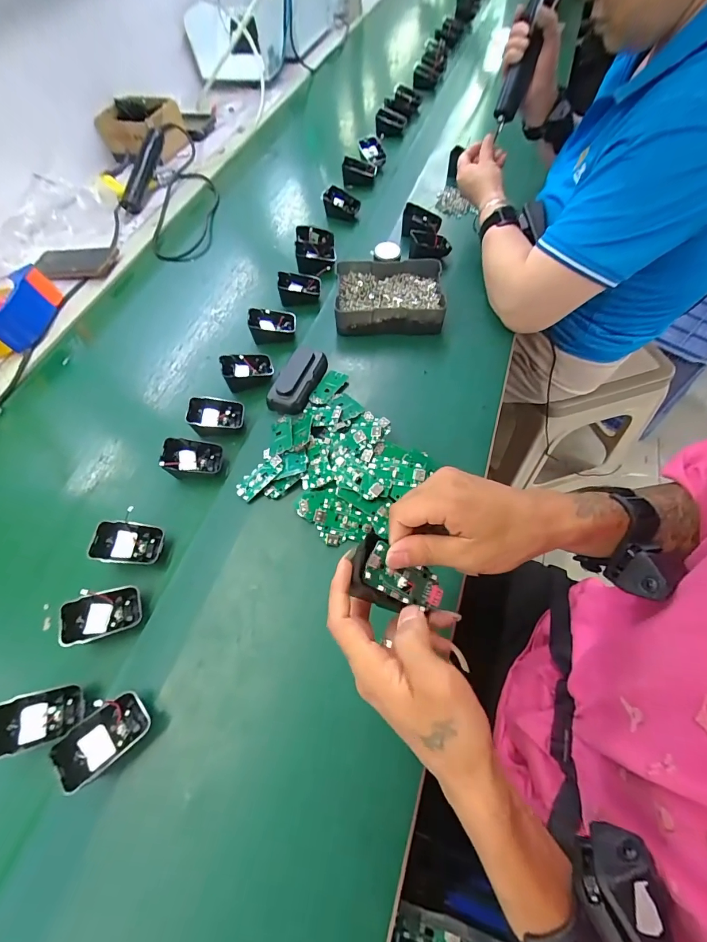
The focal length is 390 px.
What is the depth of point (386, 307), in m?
0.574
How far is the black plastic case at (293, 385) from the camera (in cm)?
53.4
